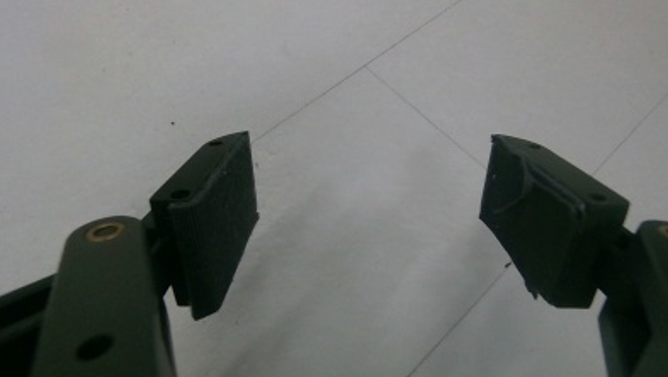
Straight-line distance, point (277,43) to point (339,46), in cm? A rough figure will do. 3 cm.
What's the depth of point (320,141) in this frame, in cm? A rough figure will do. 14 cm.
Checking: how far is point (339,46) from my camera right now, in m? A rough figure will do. 0.16 m.
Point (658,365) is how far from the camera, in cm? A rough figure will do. 6 cm.
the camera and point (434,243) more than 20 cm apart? No.
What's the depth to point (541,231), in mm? 86 mm.
